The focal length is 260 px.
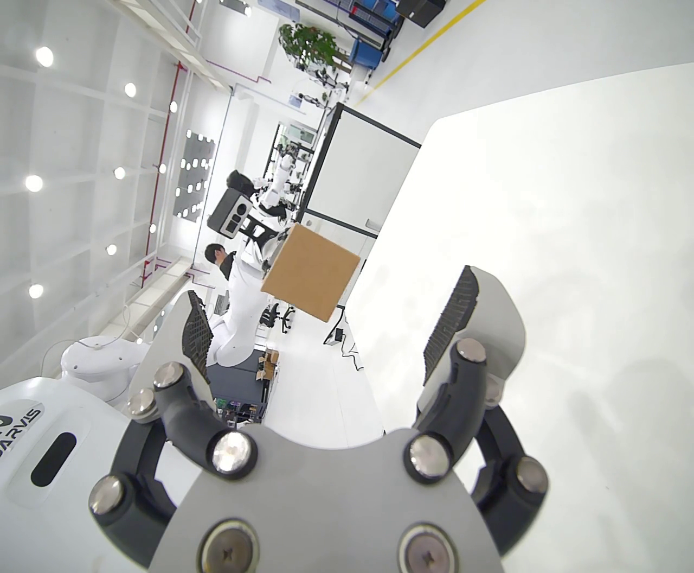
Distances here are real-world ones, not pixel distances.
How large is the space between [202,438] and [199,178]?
21.009 ft

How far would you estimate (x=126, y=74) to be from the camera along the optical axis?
3517mm

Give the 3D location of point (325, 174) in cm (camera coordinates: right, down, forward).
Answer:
(-3.6, -36.2, 94.5)

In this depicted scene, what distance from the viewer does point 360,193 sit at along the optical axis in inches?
39.21

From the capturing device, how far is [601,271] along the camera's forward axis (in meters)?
0.231

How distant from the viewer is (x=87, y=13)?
2.602 m

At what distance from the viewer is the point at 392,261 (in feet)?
2.084

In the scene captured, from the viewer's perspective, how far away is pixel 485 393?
0.217 feet

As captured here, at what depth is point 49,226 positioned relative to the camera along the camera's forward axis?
325.4 centimetres

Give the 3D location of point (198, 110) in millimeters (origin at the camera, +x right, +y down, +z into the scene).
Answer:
(-2764, -3324, 5195)

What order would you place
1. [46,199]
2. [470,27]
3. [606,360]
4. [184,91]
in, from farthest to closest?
[184,91] → [46,199] → [470,27] → [606,360]

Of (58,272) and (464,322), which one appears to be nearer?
(464,322)

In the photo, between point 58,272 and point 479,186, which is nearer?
point 479,186

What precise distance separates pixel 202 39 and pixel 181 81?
0.873 m

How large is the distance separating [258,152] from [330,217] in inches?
211.01

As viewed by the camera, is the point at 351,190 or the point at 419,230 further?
the point at 351,190

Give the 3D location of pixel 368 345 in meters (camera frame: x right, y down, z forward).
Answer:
(0.079, 0.169, 0.617)

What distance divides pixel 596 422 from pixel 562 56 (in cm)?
167.4

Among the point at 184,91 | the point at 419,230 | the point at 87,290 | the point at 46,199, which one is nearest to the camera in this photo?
the point at 419,230

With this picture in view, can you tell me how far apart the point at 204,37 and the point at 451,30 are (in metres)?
4.794

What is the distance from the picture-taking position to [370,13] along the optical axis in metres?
3.569

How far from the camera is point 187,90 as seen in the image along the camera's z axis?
15.916ft

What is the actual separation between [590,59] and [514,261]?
136.5 cm
